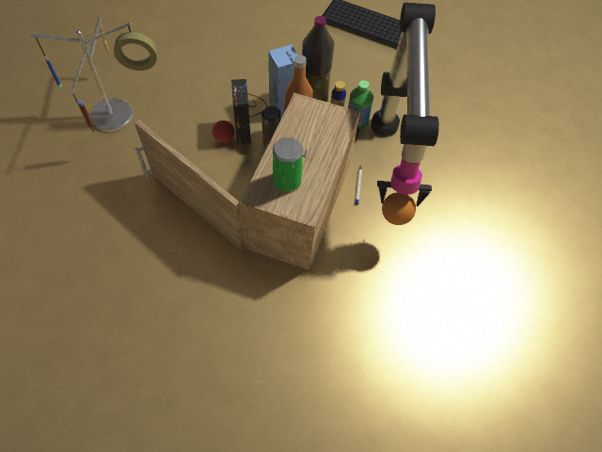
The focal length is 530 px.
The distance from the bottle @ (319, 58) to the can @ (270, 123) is 0.22 meters.
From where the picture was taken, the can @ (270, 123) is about 1.47 meters away.
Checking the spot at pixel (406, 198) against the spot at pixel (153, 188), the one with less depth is the spot at pixel (406, 198).
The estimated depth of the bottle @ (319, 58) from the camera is 1.46 meters.
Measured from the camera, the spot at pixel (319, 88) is 1.56 meters away.
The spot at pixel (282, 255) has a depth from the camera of 1.37 meters.
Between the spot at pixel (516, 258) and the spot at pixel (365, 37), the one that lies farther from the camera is the spot at pixel (365, 37).
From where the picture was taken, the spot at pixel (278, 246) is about 1.33 meters away.
